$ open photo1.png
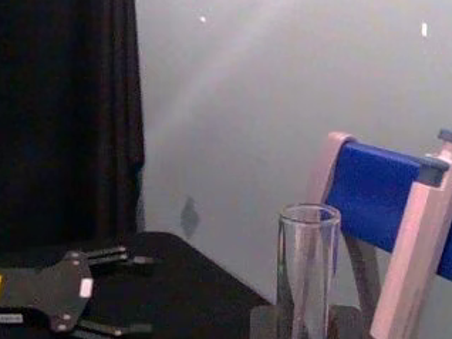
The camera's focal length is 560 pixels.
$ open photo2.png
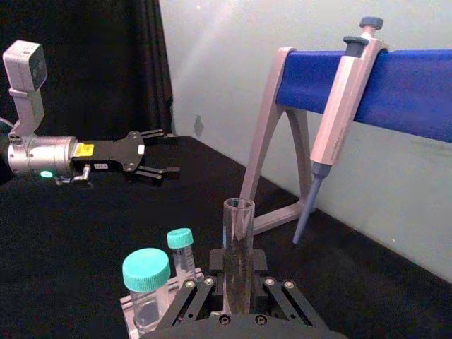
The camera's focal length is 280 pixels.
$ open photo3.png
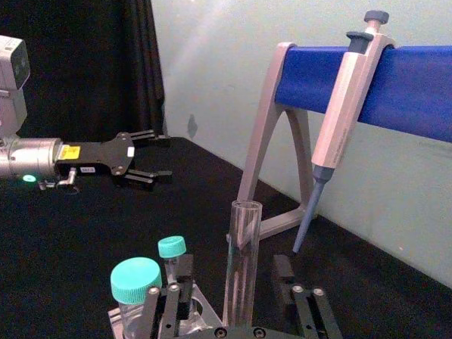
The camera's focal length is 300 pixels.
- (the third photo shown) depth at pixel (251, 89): 60.8 centimetres
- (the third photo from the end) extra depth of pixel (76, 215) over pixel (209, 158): 22.3 centimetres
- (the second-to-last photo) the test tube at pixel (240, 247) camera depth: 14.3 centimetres
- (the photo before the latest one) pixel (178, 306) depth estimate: 11.8 centimetres
